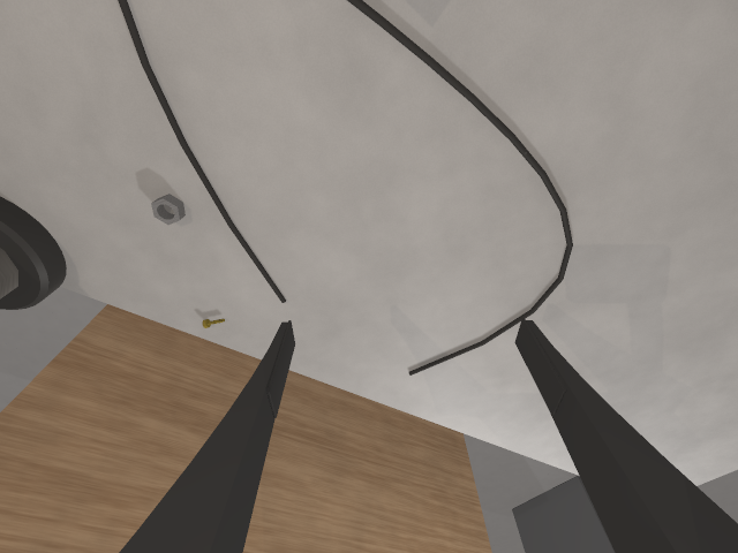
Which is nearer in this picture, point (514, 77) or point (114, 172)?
point (514, 77)

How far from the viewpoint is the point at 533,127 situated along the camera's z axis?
19.5cm

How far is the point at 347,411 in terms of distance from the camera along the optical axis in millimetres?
734

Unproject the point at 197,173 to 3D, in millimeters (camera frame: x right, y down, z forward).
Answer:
(-105, -63, 206)

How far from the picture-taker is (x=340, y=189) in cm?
21.6

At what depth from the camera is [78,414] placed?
1.592 feet

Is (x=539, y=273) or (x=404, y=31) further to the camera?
(x=539, y=273)

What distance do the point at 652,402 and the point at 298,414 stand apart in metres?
0.556

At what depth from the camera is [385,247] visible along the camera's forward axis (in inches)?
9.47

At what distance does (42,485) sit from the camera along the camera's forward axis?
0.415m

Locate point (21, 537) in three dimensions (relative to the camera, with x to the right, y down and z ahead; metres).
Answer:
(-0.389, 0.292, 0.378)

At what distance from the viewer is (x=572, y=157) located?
20.5 centimetres

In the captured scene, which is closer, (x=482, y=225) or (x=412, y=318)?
(x=482, y=225)

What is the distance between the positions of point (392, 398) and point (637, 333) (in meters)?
0.225

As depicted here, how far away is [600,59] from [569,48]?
0.72 inches

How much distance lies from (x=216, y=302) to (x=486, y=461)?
2.186 m

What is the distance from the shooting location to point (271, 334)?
0.950 ft
